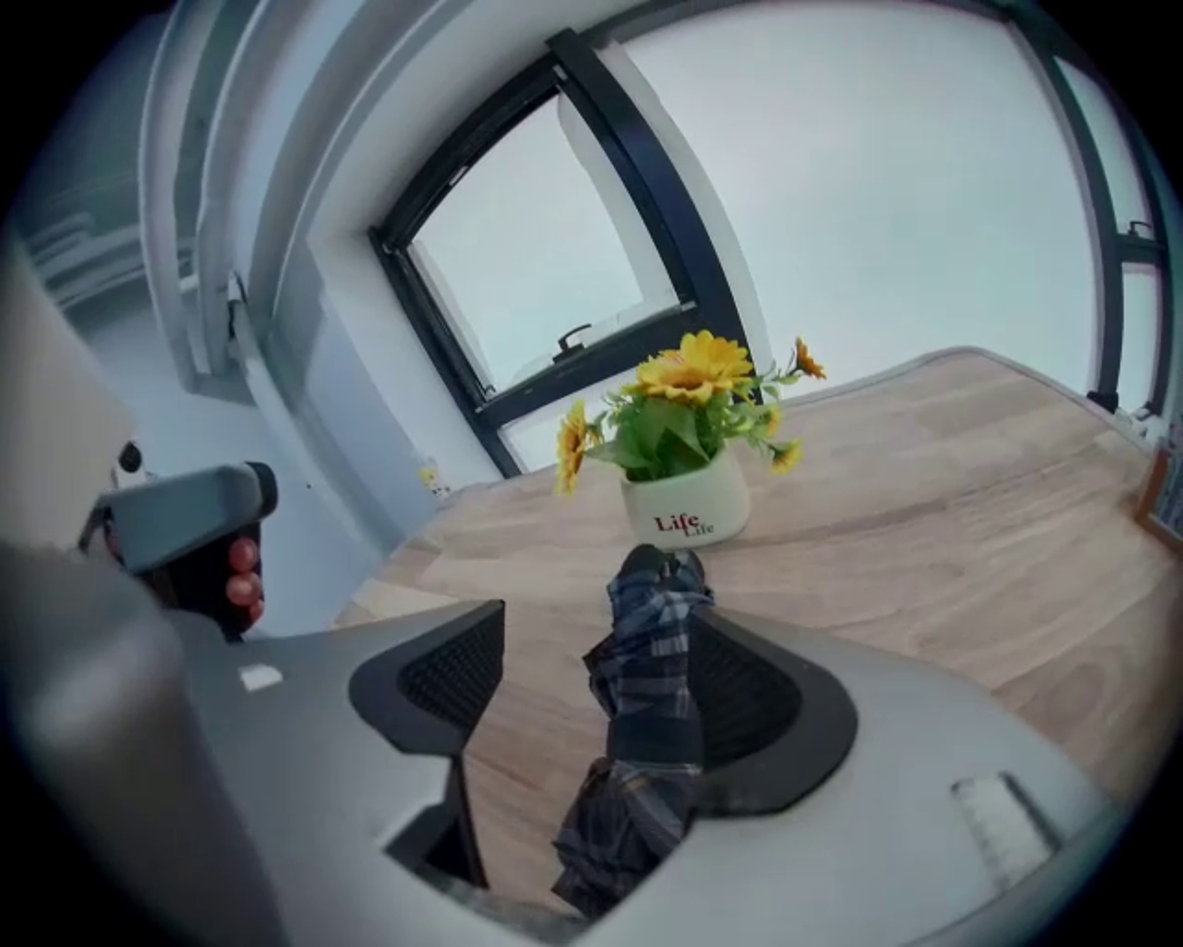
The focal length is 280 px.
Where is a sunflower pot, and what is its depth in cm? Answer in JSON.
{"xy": [690, 496], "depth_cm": 22.7}
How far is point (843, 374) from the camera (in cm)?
58.6
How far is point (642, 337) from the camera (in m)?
0.698
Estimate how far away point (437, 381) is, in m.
0.909
